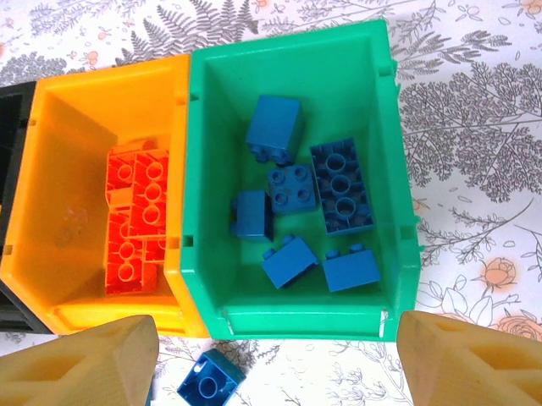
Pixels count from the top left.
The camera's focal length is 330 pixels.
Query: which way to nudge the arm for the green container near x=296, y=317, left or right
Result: Right.
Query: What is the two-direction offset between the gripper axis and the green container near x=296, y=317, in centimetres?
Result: 1.3 centimetres to the right, then 7.0 centimetres down.
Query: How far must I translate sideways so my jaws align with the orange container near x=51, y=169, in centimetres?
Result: 15.7 centimetres to the left.
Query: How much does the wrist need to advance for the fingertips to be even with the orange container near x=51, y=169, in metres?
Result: Roughly 0.151 metres.
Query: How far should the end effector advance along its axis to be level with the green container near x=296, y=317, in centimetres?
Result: Roughly 7.6 centimetres.
